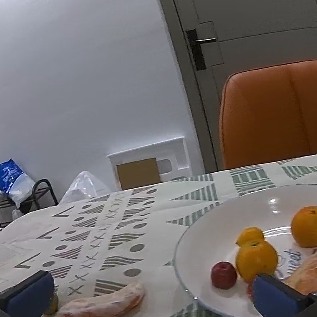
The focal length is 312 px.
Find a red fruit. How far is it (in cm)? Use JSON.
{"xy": [223, 274], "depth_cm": 26.0}
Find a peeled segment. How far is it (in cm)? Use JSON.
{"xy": [313, 272], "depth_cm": 21.9}
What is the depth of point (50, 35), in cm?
161.3
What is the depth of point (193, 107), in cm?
166.7
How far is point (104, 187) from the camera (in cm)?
182.1
